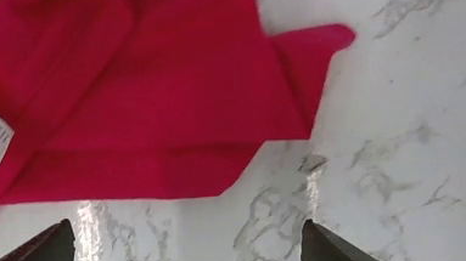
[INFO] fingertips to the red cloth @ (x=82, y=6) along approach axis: 9 cm.
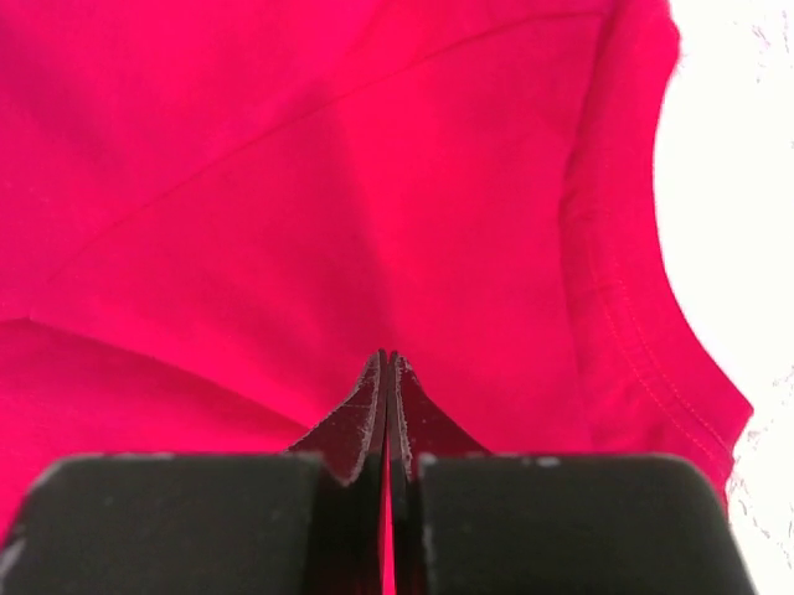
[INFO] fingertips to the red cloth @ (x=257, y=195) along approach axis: 6 cm.
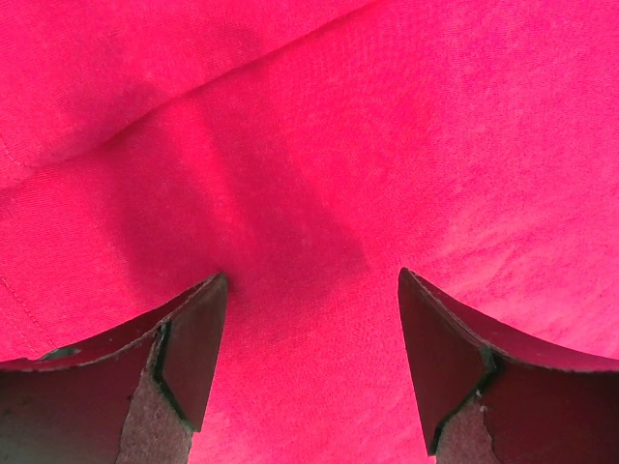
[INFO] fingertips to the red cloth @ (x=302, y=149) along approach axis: 3 cm.
